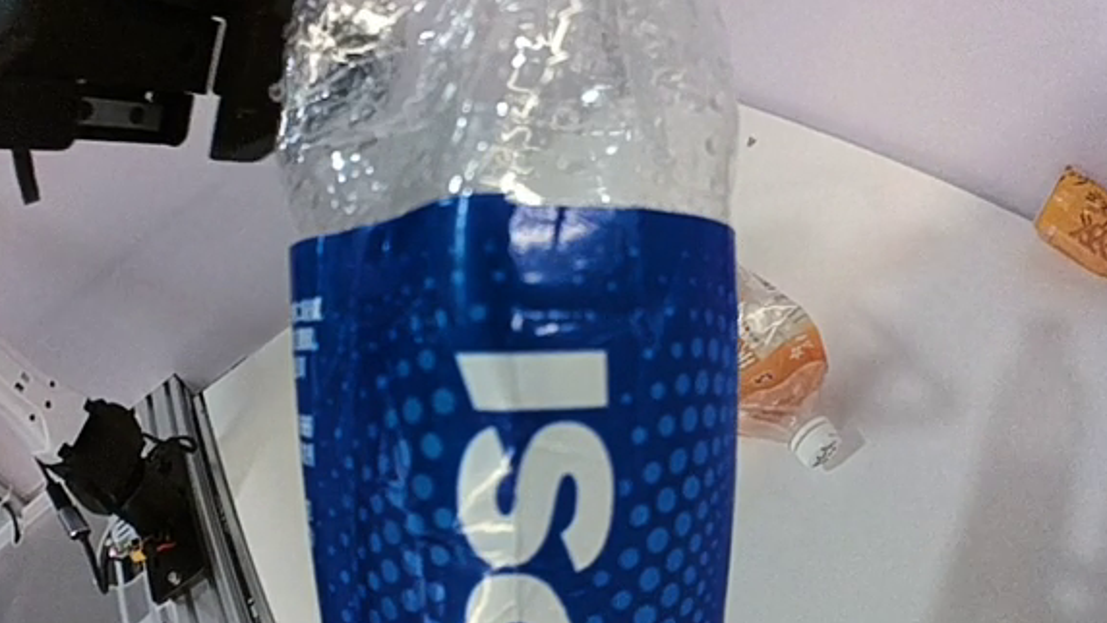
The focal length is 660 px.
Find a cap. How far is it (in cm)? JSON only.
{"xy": [815, 444], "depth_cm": 37.1}
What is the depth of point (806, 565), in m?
0.36
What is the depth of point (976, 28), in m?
0.42
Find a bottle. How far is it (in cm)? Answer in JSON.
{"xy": [509, 124], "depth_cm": 6.0}
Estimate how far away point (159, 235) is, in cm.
65.3
